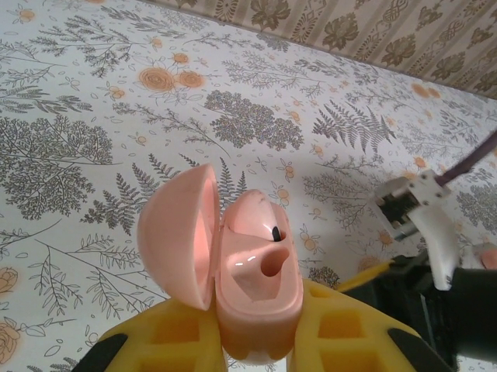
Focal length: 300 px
[INFO] approx. length of the lid: 3.2 centimetres.
[INFO] the lid real width: 1.9 centimetres.
[INFO] grip width for the salmon-pink charging case: 4.5 centimetres.
[INFO] the lid distance from lens: 6.4 centimetres.
[INFO] spatial distance the lid at column 178, row 222 to the salmon-pink charging case at column 196, row 253: 0.8 centimetres.
